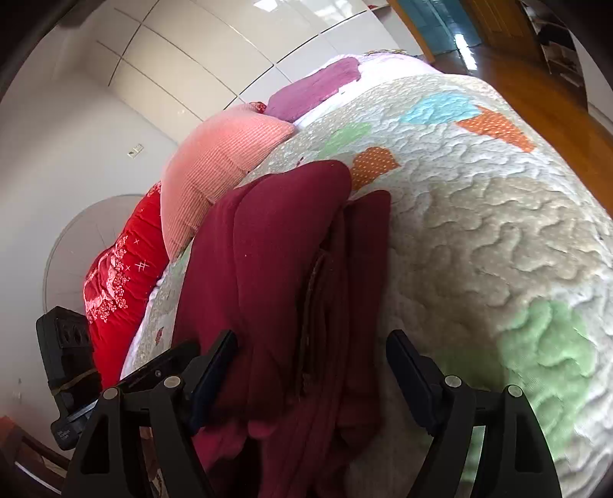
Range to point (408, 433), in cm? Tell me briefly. Point (408, 433) has a depth from the camera of 8.3 centimeters.
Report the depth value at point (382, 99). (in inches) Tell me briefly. Along the camera's viewing axis, point (382, 99) is 10.6 inches out.
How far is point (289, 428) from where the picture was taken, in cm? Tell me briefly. Point (289, 428) appears at a camera distance of 9.0 centimeters.
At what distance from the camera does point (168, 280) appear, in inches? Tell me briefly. The range from the camera to point (168, 280) is 20.7 inches.
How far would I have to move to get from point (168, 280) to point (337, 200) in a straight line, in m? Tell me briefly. Measured in 3D, the distance from point (168, 280) to point (337, 200) is 0.543 meters.
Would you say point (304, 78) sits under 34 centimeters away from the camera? No.
